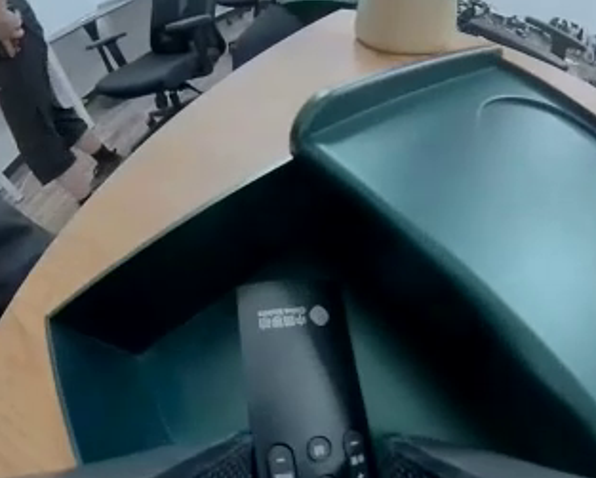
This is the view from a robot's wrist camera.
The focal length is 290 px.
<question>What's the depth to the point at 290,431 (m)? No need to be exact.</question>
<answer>0.09</answer>
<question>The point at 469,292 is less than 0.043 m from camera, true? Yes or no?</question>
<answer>No.</answer>
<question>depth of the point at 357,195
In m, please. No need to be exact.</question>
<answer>0.09</answer>
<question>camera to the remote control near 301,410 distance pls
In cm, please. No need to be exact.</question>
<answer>9</answer>
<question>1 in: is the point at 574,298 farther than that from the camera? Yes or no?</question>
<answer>Yes.</answer>
